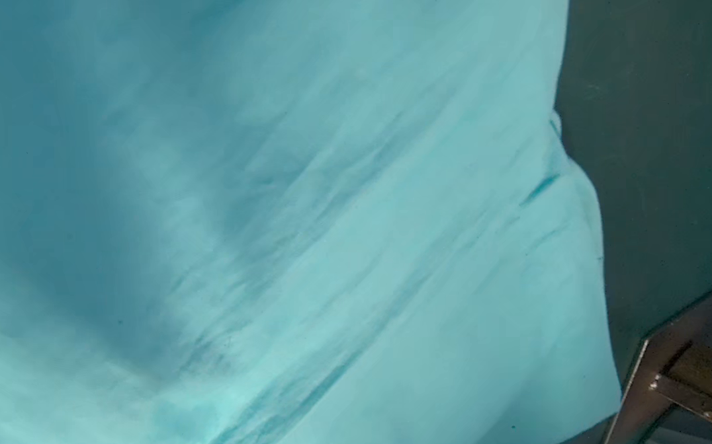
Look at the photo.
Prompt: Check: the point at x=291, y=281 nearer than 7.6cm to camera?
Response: Nope.

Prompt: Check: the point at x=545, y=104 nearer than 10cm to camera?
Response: Nope.

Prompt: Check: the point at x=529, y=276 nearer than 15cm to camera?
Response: Nope.

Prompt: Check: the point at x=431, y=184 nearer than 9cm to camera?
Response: Nope.

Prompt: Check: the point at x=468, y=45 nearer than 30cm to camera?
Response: Yep.

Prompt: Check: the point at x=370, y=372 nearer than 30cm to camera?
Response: Yep.

